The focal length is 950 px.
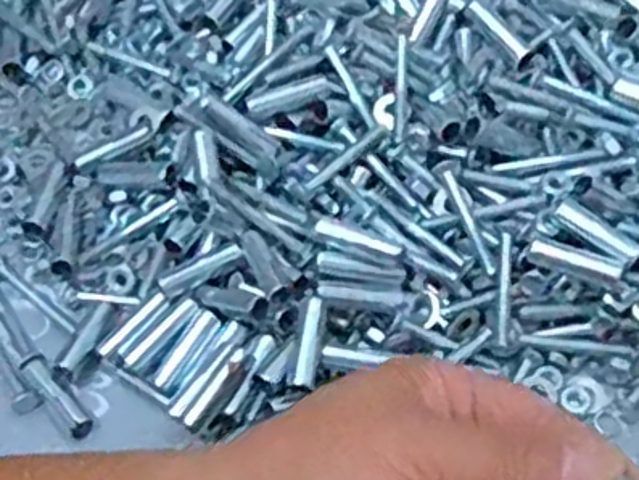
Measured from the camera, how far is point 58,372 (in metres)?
0.40

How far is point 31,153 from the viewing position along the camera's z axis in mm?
473

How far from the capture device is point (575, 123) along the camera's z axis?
0.45m

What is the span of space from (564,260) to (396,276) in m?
0.07

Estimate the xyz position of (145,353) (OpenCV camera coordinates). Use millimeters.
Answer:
(-75, 50, 406)

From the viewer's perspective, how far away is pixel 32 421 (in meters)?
0.40

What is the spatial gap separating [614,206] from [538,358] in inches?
2.98

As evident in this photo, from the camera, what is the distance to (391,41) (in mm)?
460

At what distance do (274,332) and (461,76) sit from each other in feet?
0.52

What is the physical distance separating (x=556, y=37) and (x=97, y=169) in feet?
0.73

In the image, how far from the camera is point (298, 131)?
1.469ft

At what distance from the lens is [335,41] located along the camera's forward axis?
0.46m

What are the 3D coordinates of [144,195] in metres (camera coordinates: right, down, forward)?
(-0.081, -0.019, 0.440)

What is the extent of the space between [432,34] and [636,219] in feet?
0.43

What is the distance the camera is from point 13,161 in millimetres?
470

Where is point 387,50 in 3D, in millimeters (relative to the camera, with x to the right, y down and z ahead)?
(31, -86, 458)

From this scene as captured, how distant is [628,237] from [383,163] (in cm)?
11.3

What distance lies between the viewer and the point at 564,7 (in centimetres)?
48.4
